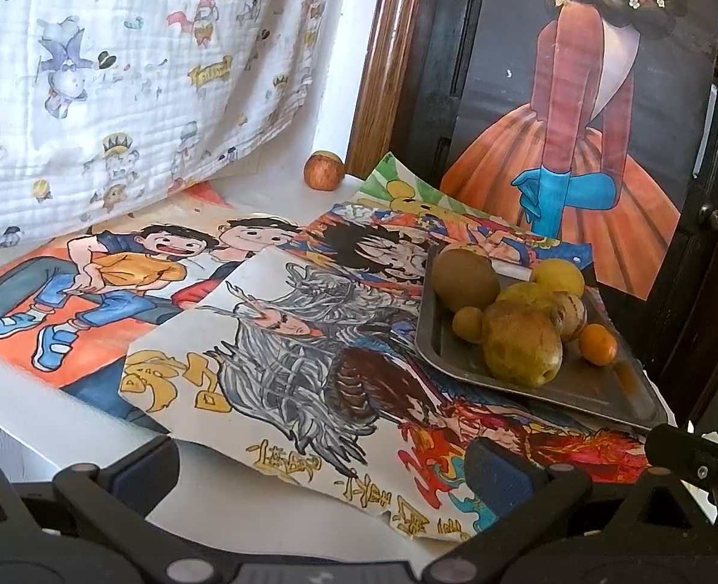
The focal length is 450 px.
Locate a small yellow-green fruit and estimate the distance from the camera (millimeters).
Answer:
(468,325), 330 millimeters

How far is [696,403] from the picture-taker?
791 millimetres

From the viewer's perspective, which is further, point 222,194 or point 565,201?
point 565,201

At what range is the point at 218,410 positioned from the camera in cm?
18.9

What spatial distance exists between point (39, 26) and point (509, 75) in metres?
0.929

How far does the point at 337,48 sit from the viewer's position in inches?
29.65

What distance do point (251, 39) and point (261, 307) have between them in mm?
325

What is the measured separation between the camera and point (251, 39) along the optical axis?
0.436 metres

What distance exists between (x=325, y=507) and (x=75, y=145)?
0.963 feet

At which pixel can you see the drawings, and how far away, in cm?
(294,360), 25.2 cm

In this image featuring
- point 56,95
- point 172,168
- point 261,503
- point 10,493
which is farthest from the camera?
point 172,168

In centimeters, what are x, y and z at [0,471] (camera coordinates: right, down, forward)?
(-7.6, 3.7, 6.7)

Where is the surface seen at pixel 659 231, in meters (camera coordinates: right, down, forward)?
(0.732, -0.162, 0.910)

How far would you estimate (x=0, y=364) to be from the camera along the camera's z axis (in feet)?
0.588

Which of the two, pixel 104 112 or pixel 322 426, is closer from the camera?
pixel 322 426

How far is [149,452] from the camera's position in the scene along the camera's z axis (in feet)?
0.338

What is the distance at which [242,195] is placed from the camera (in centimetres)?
59.4

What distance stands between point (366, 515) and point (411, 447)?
54 mm

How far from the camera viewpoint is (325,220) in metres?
0.559
